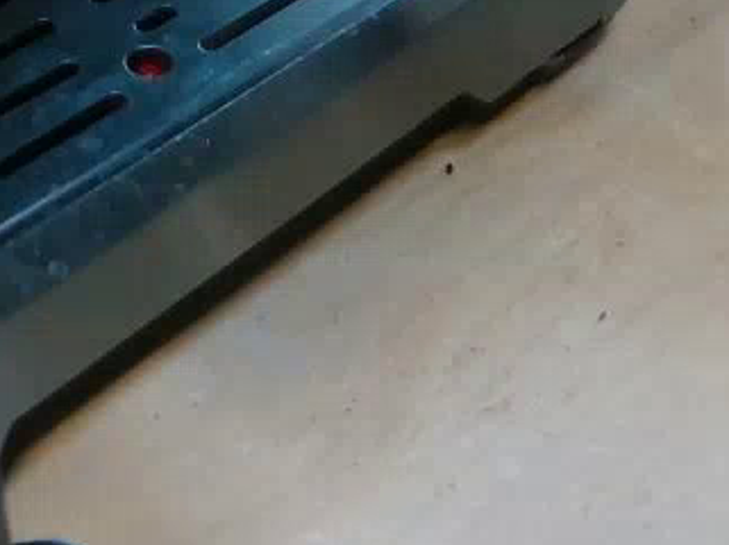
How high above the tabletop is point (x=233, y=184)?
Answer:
0.05 metres
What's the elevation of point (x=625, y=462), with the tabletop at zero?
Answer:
0.00 metres
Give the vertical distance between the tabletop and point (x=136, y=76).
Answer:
0.06 metres
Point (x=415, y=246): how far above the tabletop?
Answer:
0.00 metres
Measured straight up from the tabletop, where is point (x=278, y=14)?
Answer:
0.06 metres
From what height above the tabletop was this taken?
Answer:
0.27 metres
